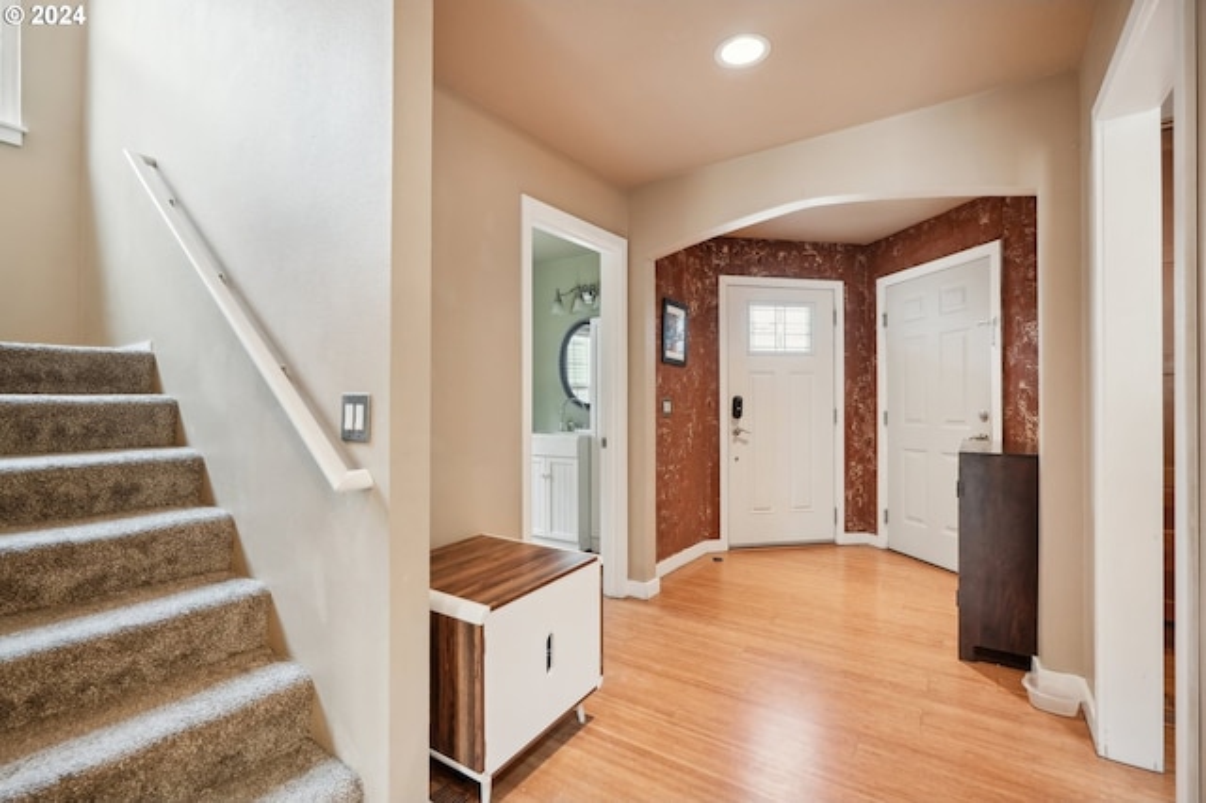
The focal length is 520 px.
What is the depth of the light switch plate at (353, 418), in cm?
137.9
